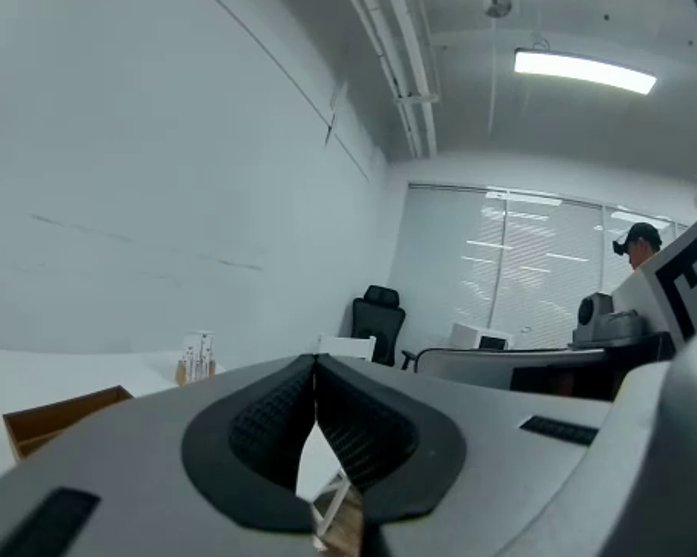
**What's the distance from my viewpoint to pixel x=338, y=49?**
1307 millimetres

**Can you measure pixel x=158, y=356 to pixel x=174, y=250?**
398 millimetres

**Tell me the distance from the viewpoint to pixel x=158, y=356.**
565 millimetres

